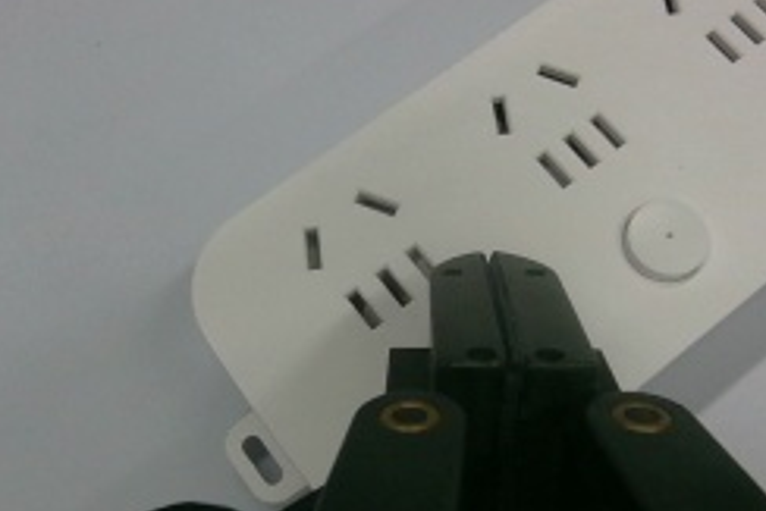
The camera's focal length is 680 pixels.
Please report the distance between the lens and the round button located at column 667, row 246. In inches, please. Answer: 4.6 in
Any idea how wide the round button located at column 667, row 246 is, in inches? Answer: 0.6 in
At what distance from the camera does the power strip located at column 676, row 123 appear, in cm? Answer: 12.5 cm
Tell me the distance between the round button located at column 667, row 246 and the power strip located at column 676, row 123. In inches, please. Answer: 1.0 in
